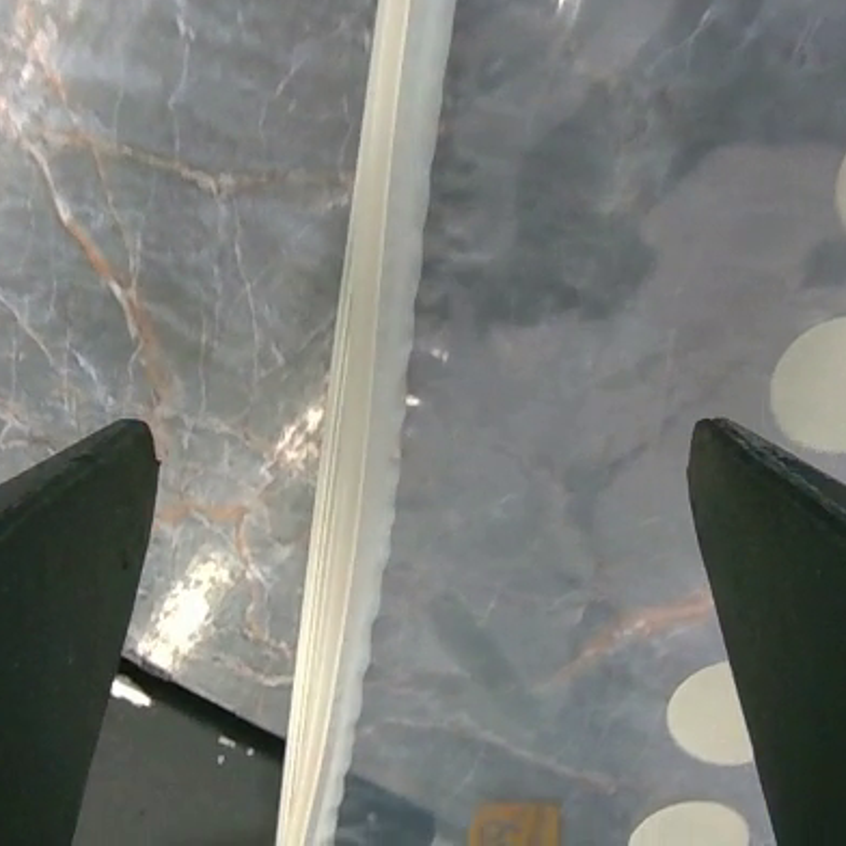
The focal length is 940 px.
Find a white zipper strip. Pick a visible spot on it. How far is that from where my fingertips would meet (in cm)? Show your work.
Where the fingertips would meet: pixel (421, 436), depth ≈ 15.0 cm
White zipper strip: pixel (370, 467), depth ≈ 19.0 cm
Forward = object depth − fingertip depth = 19.0 − 15.0 = 4.0 cm
Right of the fingertips ≈ -1.1 cm
Down from the fingertips ≈ 1.1 cm
Total distance = √(forward² + right² + down²) = √(4.0² + (-1.1)² + 1.1²) = 4.3 cm
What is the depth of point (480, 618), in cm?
20.3
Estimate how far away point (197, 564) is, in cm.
19.9
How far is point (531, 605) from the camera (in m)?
0.20
